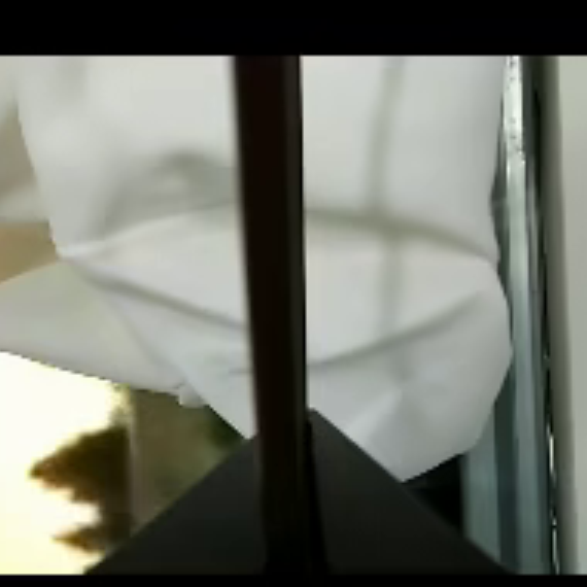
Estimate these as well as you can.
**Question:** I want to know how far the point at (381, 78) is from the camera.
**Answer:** 26.8 cm.

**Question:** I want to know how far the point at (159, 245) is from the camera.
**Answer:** 25.8 cm.

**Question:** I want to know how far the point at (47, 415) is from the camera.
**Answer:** 27.4 cm.

